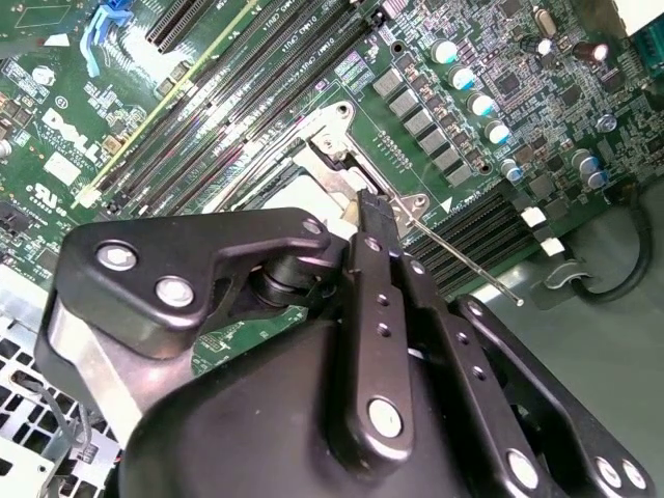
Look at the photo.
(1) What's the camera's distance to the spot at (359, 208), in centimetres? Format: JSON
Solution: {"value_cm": 15.2}
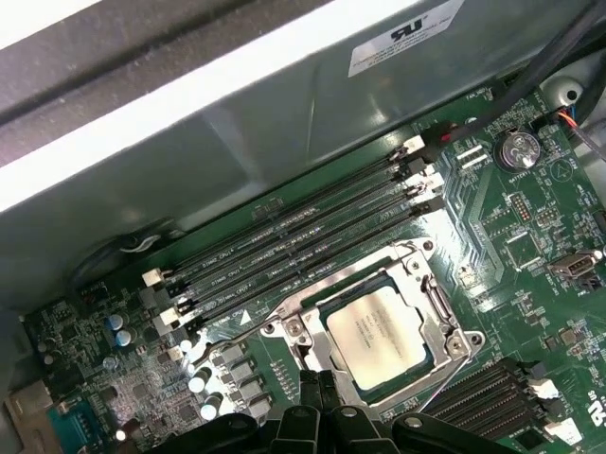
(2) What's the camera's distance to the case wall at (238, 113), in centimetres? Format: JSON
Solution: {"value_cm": 9.2}
